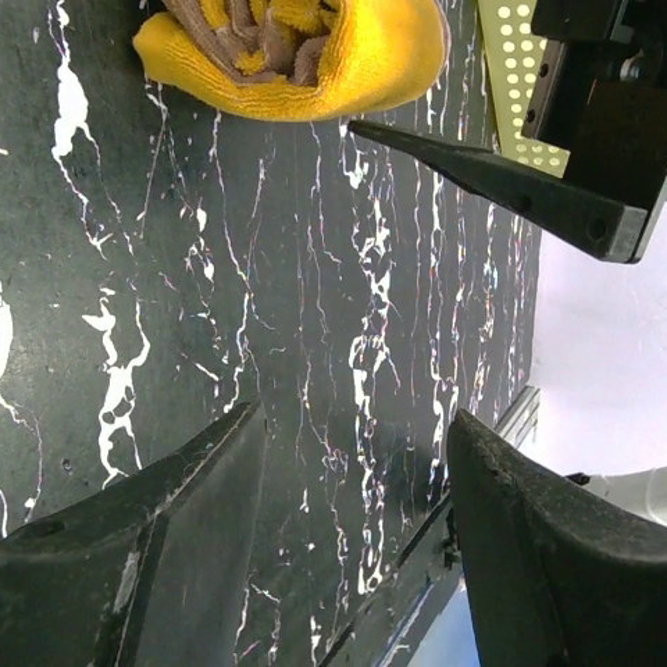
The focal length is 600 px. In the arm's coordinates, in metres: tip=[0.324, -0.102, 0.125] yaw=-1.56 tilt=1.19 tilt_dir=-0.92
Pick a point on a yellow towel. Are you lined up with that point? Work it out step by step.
Yellow towel: pixel (278, 59)
Where the gripper would land if lowered straight down: (57, 354)
Offset right in the picture ≈ 0.049 m
Offset up in the picture ≈ 0.091 m
Picture right, in the arm's axes = (cos(yaw), sin(yaw)) = (cos(-1.56), sin(-1.56)) = (0.011, -1.000)
Picture up, in the arm's axes = (-sin(yaw), cos(yaw)) = (1.000, 0.011)
Move = offset right · picture right + offset up · picture up = 0.049 · (0.011, -1.000) + 0.091 · (1.000, 0.011) = (0.092, -0.048) m
New position = tip + move = (0.324, -0.102) + (0.092, -0.048) = (0.416, -0.150) m
Length of the move = √(0.092² + (-0.048)²) = 0.104 m
Lined up (within 0.02 m)? 0.104 ≥ 0.02, so no
